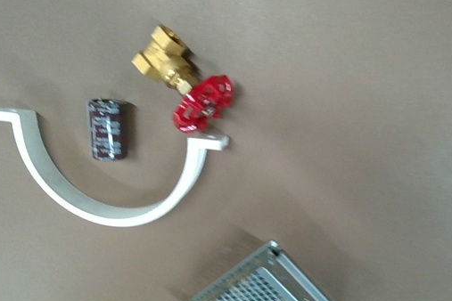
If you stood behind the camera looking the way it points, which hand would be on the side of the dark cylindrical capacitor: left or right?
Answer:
left
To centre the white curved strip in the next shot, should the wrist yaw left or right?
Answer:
left
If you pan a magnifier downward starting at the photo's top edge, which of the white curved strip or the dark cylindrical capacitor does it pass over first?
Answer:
the dark cylindrical capacitor
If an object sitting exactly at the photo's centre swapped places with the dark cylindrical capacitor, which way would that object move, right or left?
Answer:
left
